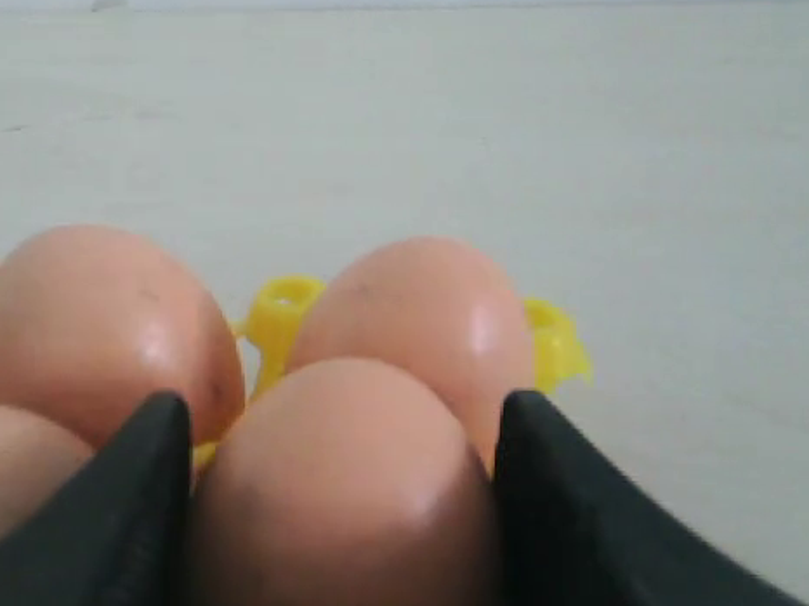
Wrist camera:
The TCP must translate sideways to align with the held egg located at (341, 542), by 0.1 cm to the left.
